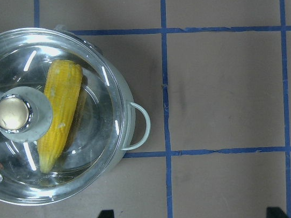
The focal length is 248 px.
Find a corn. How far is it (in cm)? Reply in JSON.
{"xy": [59, 118], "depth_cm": 38.5}
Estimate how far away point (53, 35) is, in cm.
34.6
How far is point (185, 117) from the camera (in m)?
0.483
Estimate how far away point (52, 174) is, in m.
0.399
